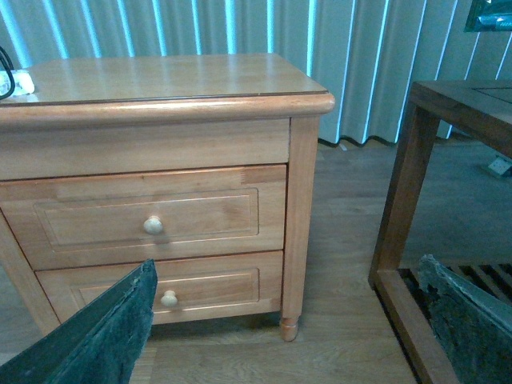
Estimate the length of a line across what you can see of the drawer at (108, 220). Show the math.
Real span ≈ 36.5 cm
Edge pixels: (10, 227), (284, 208)
Span in the image = sqrt((284 - 10)^2 + (227 - 208)^2) = 275 px
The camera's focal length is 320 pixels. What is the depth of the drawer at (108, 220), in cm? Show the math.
Distance from the camera = focal length * real span / span in the image = 320 * 36.5 / 275 = 42.5 cm
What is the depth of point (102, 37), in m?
1.131
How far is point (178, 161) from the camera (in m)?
0.398
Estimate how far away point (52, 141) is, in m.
0.364
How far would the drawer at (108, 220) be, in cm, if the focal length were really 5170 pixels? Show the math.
Distance from the camera = focal length * real span / span in the image = 5170 * 36.5 / 275 = 686.2 cm
